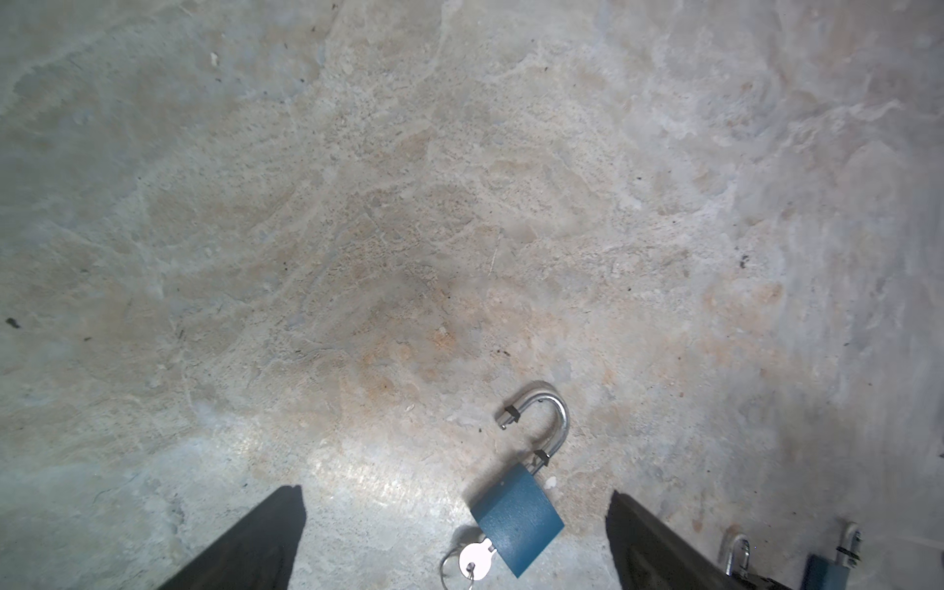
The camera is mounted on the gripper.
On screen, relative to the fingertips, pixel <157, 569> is lower.
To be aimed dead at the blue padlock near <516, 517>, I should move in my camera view down.
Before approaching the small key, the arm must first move 1.4 cm right and 10.5 cm down.
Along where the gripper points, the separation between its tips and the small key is 4.6 cm.
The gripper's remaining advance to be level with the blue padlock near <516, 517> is 5.3 cm.
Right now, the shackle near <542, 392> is 11.4 cm from the gripper tips.
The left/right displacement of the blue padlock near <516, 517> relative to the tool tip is 3.5 cm right.
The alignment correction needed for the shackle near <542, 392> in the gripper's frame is 5.3 cm right and 3.9 cm down.
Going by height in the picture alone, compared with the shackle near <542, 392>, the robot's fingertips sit lower.
